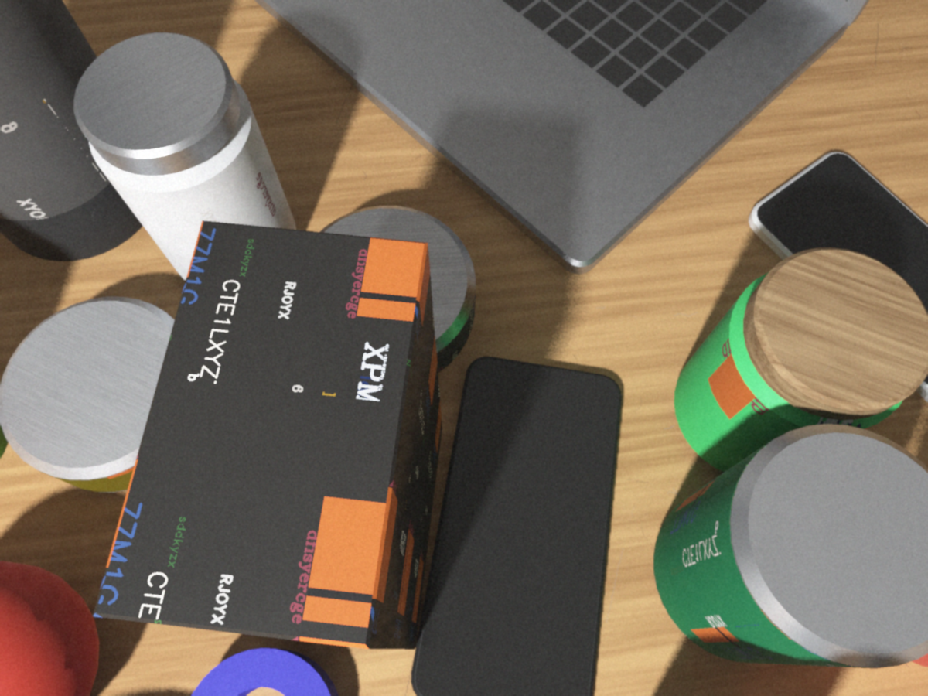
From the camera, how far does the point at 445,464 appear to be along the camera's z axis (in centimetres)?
35.0

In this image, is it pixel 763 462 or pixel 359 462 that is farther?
pixel 763 462

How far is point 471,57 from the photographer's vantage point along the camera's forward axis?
0.424 m

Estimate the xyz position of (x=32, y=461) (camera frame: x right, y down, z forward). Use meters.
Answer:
(-0.181, 0.048, 0.316)

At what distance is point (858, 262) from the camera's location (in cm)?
27.2

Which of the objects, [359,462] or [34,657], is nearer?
[359,462]

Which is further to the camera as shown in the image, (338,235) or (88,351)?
(88,351)

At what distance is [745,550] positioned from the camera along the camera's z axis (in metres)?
0.230

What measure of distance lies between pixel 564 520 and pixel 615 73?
0.249 meters

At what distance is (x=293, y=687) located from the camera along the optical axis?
0.297 metres

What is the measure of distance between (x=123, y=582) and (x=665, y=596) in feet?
0.744

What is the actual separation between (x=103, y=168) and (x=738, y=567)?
0.889ft

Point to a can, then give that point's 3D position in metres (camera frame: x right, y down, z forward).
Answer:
(804, 554), at (0.103, 0.062, 0.228)

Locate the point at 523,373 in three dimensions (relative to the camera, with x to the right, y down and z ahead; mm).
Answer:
(28, 12, 358)

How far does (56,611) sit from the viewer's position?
0.277m

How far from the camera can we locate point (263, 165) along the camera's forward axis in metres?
0.323

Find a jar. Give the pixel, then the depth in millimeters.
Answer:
(178, 141), 276 millimeters

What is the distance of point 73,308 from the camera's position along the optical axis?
0.340 m

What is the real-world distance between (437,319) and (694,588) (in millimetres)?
153
